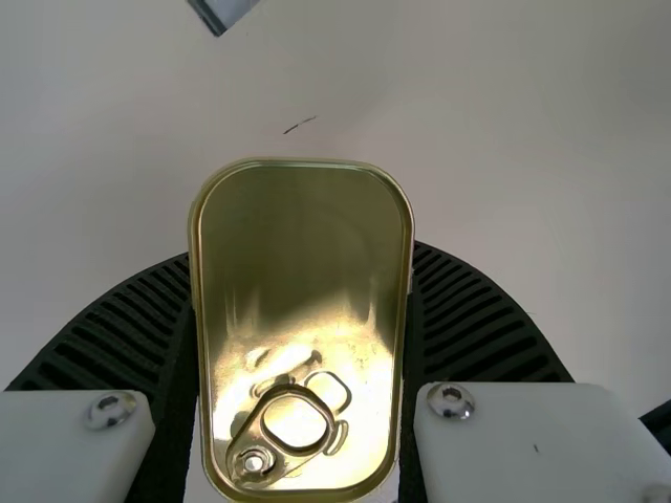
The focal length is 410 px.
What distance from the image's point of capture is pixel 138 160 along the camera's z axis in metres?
0.254

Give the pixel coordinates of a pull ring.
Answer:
[256,459]

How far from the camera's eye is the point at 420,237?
25.3 centimetres

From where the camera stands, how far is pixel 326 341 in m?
0.105

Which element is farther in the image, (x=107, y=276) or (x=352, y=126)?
(x=107, y=276)

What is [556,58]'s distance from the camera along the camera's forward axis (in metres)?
0.230

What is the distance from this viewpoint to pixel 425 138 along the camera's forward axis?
24.2cm

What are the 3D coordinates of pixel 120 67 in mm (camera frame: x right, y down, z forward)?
(-131, -107, 245)

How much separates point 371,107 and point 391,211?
15.6cm

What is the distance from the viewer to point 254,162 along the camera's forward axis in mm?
99

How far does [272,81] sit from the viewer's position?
0.793 feet

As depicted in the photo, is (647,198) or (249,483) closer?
(249,483)

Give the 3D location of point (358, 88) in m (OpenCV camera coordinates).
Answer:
(0.013, -0.092, 0.239)

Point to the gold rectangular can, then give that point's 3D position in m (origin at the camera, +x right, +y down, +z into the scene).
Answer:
(298, 253), at (-0.009, 0.002, 0.102)

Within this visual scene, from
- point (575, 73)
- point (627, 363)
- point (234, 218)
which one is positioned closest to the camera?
point (234, 218)

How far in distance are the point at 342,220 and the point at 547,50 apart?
203 millimetres

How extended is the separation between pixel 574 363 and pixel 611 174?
0.120 meters

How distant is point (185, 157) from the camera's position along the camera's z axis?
25.2 cm

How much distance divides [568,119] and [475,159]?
0.187ft
